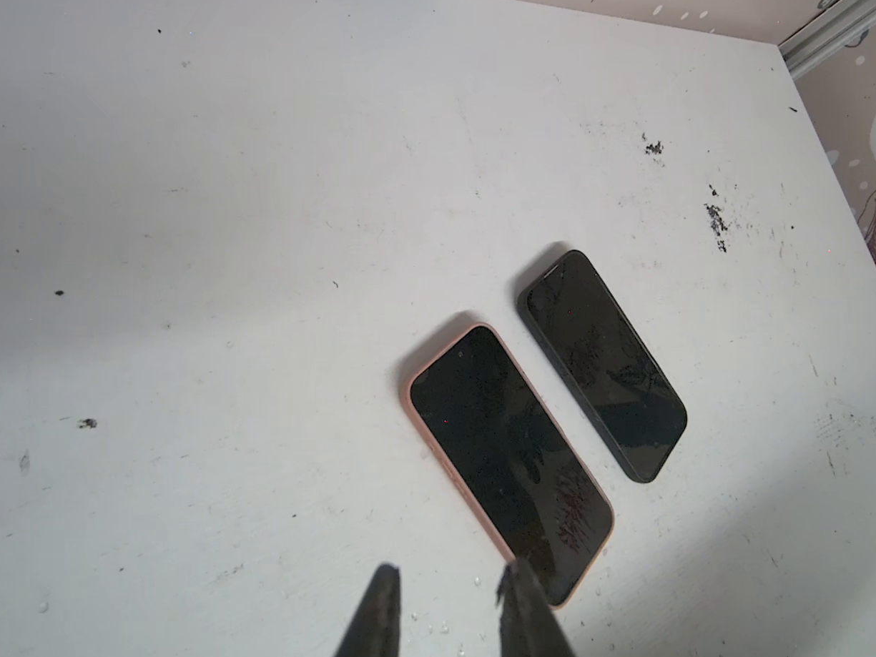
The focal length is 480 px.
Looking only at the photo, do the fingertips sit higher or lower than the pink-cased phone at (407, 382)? lower
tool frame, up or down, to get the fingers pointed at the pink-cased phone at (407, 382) down
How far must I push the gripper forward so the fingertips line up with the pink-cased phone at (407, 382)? 0.161 meters
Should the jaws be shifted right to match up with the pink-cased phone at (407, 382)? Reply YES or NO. NO
